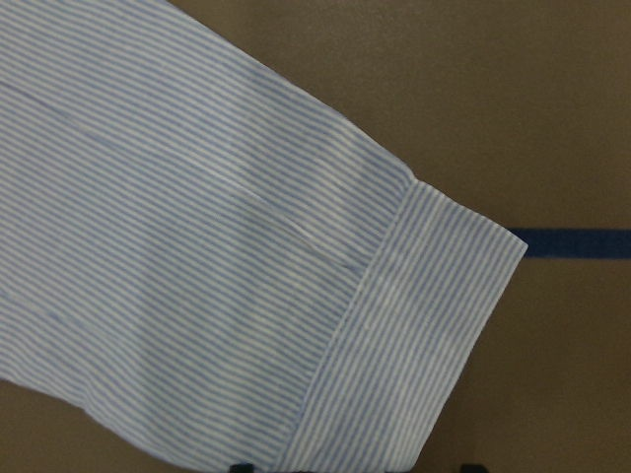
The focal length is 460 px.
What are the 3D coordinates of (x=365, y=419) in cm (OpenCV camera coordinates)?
(1.6, 6.0, 14.8)

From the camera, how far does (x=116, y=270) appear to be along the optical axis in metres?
0.16

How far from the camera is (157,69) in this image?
160 mm

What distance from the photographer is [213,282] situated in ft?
0.51

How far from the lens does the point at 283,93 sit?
158 millimetres

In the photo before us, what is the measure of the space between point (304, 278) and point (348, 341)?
0.03 m

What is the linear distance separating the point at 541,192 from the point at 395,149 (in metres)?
0.05

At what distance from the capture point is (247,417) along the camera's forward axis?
0.495 ft

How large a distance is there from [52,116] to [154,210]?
0.05m

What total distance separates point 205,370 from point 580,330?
12.6 cm

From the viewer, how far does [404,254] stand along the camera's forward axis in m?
0.15

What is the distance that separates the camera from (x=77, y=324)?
0.16 metres

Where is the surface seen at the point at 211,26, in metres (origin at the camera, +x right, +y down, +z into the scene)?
(-0.037, -0.073, 0.159)

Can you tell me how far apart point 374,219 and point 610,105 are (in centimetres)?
8.7

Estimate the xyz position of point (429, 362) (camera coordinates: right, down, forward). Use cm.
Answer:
(3.8, 4.3, 15.4)

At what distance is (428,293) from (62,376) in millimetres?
132

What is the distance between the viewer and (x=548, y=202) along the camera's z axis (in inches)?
6.00

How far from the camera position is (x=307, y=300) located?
15.5 cm
